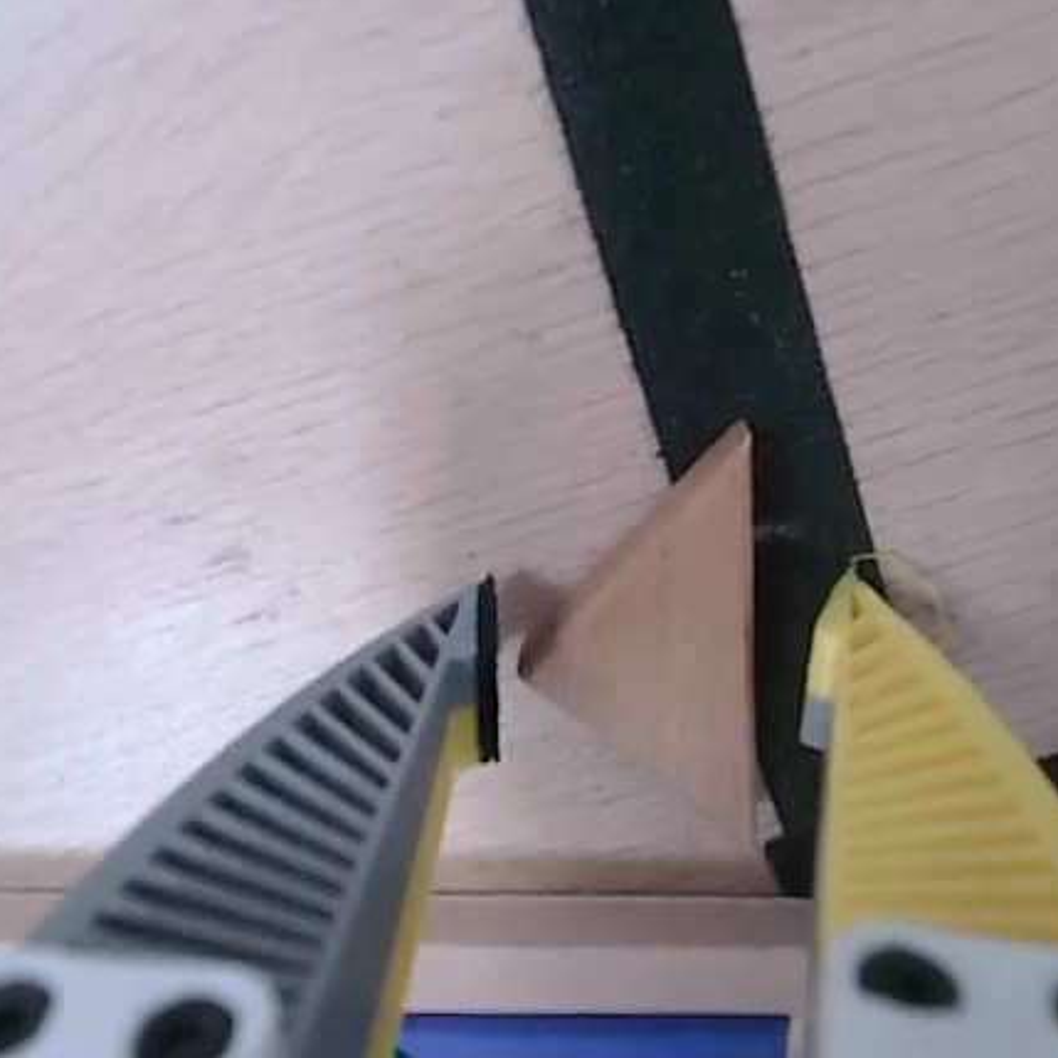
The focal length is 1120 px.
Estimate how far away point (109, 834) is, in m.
0.131
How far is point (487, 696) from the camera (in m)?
0.114
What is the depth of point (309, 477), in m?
0.117
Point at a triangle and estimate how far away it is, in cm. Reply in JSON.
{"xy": [657, 662], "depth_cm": 11.2}
